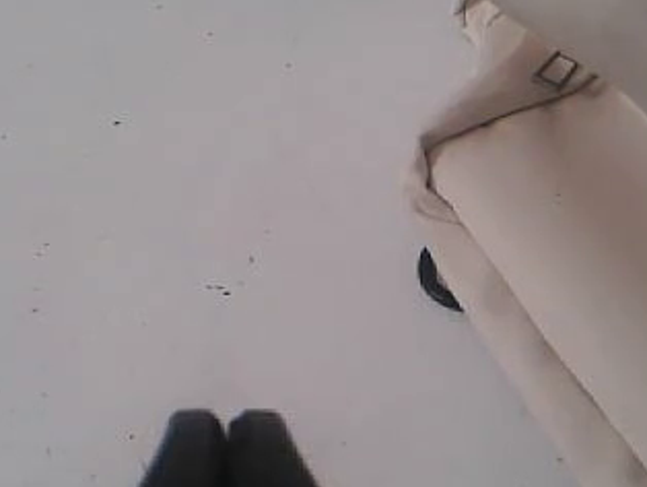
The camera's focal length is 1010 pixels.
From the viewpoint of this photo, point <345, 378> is 27.3 centimetres away.
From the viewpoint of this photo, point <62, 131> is 37.6 centimetres away.
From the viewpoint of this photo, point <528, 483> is 24.6 centimetres away.
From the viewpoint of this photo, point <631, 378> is 22.3 centimetres away.
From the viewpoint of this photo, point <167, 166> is 35.2 centimetres away.
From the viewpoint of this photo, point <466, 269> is 27.7 centimetres away.
